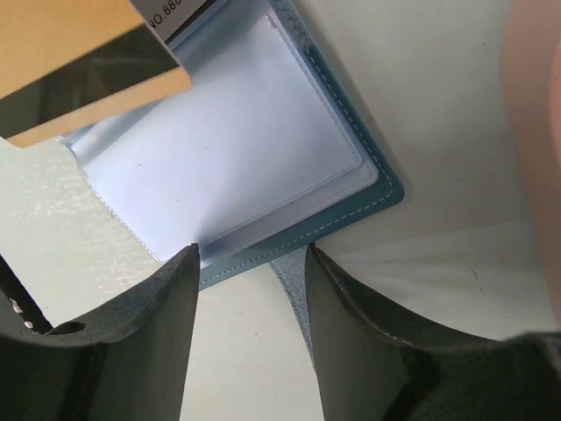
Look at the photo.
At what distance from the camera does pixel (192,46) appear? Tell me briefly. About 11.3 centimetres.
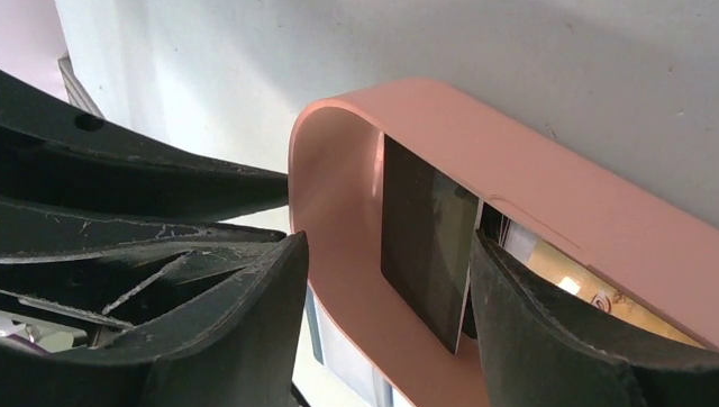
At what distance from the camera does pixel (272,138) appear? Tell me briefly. About 27.6 centimetres.
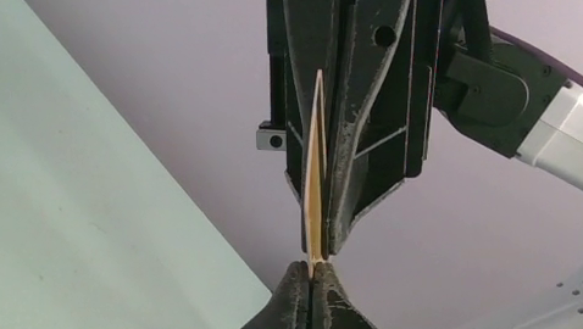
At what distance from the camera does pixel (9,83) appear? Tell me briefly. About 53.4 centimetres.
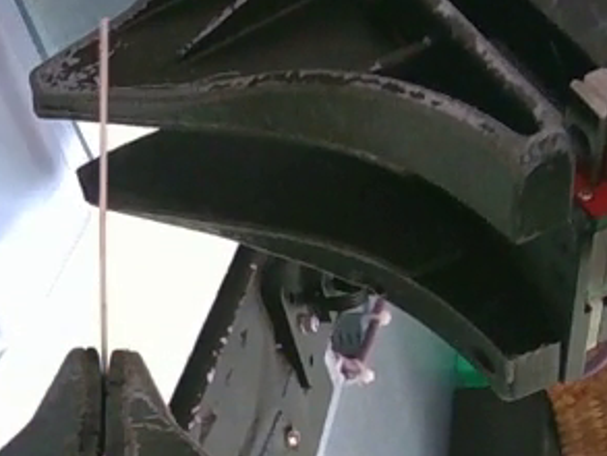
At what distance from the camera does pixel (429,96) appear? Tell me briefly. About 15.7 centimetres.
